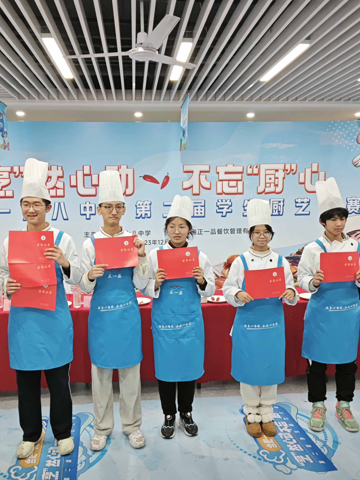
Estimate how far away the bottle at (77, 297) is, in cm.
380.7
